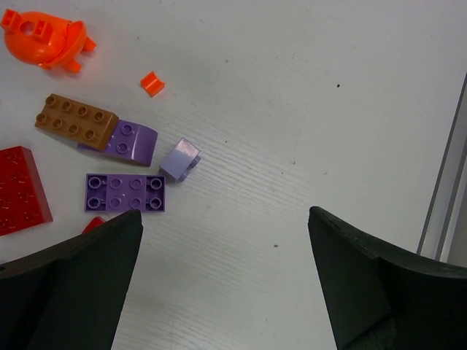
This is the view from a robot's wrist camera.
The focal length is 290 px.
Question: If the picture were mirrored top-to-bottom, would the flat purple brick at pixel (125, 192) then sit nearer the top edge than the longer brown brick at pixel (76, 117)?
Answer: Yes

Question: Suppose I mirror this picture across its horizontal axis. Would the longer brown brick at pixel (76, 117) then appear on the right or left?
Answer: Left

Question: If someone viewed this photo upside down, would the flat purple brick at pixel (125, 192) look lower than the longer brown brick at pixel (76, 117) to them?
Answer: No

